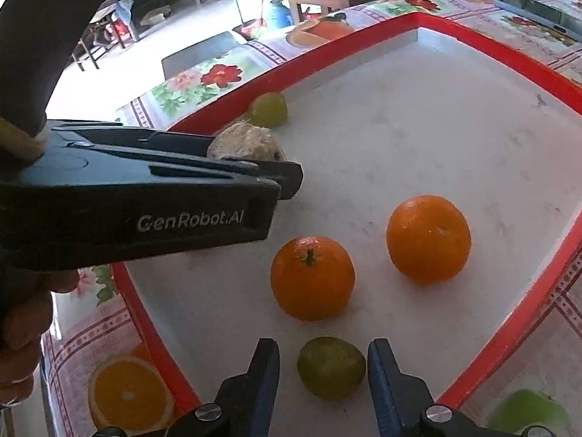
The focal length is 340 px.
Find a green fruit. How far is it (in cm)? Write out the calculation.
Pixel: (329, 362)
Edges: (298, 354), (361, 382)
Span in the image = sqrt((361 - 298)**2 + (382 - 354)**2) = 69 px
True span ~ 2.5 cm
Distance from the camera = focal length * true span / span in the image = 340 * 2.5 / 69 = 12.3 cm
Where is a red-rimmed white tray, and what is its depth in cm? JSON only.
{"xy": [412, 104], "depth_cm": 20.6}
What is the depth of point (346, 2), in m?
1.042
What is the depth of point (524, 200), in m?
0.160
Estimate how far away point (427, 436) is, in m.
0.072
